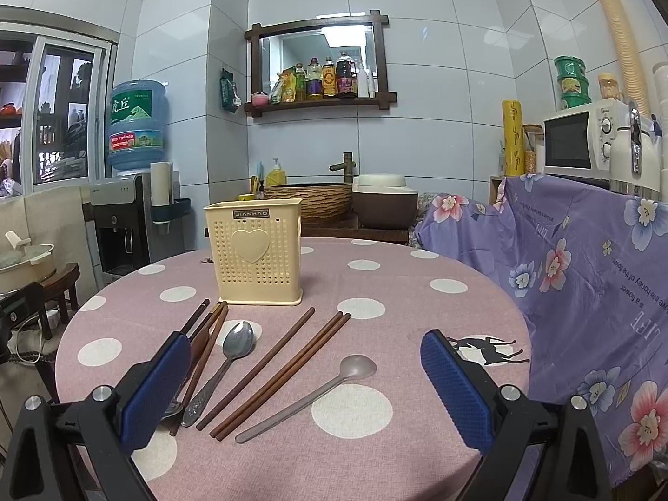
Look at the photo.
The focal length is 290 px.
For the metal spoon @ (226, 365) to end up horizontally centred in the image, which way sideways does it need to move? right
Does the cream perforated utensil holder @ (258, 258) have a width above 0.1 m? yes
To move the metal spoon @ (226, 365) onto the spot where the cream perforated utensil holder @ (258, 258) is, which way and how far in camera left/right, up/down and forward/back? 0.017 m right; 0.114 m up; 0.132 m forward
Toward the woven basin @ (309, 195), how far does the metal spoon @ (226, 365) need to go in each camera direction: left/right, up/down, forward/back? 0.102 m right; 0.327 m up; 0.743 m forward
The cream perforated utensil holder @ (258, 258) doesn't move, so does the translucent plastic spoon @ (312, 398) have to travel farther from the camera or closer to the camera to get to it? farther
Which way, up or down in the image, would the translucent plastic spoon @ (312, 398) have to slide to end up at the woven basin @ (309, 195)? up
